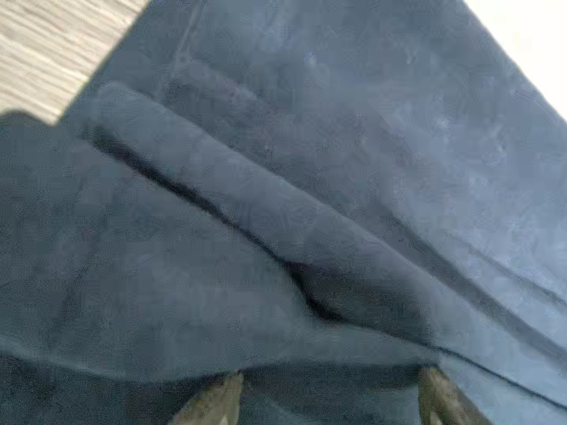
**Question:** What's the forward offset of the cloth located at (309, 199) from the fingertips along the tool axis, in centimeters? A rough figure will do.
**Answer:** 3 cm

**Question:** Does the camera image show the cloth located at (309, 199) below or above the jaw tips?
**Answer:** above

